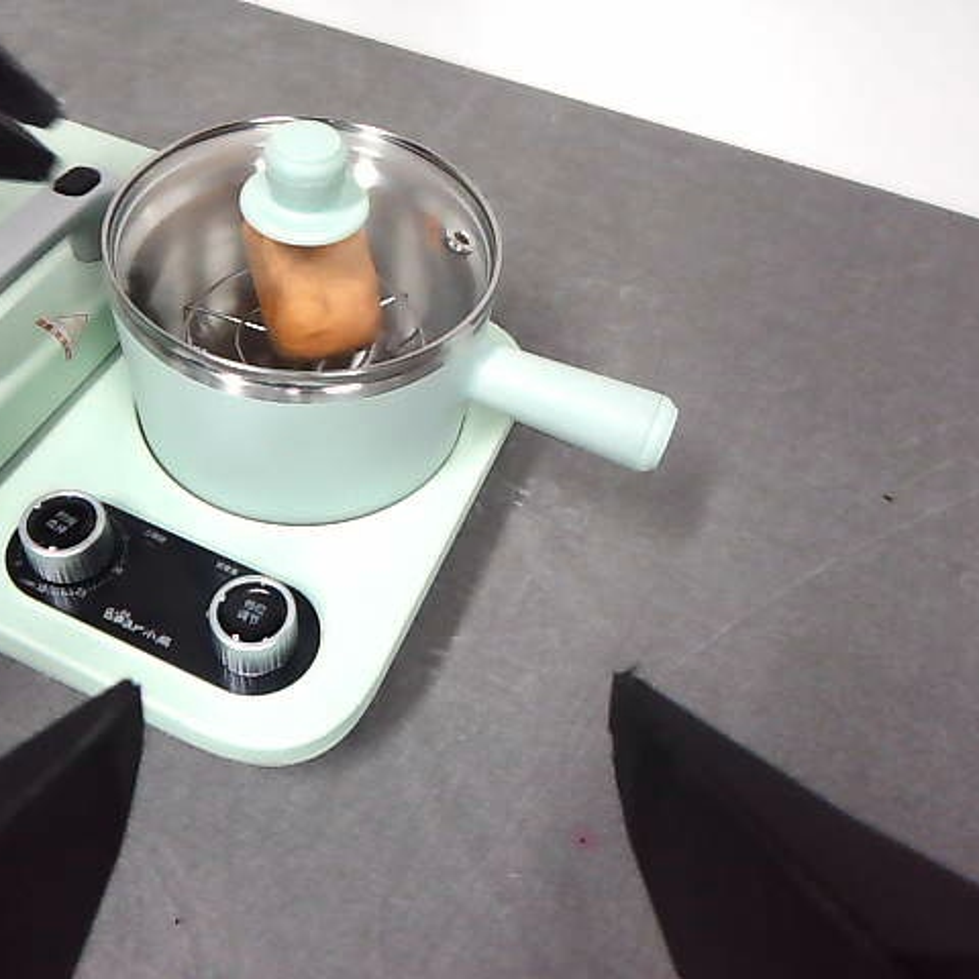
From the camera's view, which side of the gripper is the chrome handle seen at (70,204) not on, left or right? Format: JSON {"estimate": "right"}
If the gripper closed right now aiming at the chrome handle, on which side of the gripper, from the camera's view, would the chrome handle be left behind, left or right? Format: JSON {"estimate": "left"}
If someone looks at this photo as it is, which side, right or left, should they search for the orange-brown potato? Format: JSON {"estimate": "left"}
